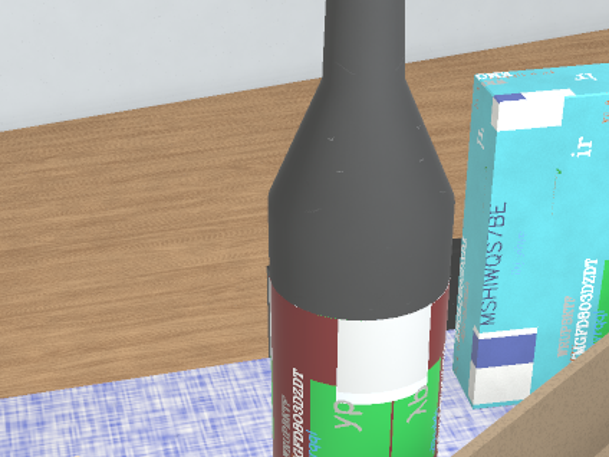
Estimate depth: the bottle located at (356, 262). Reply in plain English.
Answer: 0.46 meters.
Depth comparison between the box located at (550, 220) and pixel (445, 308): which is farther? Reply in plain English.
Answer: The box located at (550, 220) is more distant.
Compared with pixel (240, 337), is pixel (194, 454) closer to the camera? Reply YES or NO.
Answer: YES.
Pixel (520, 217) and pixel (391, 424): which is further from the camera? Reply in plain English.
Answer: That's pixel (520, 217).
pixel (203, 408) further than 1 meter from cam
Reply YES or NO.
Answer: NO.
Report the depth value at pixel (535, 82). Reply in plain English.
Answer: The depth is 0.60 meters.
How far is pixel (391, 424) away from the bottle located at (356, 262)? Reply in plain English.
Answer: 0.08 meters
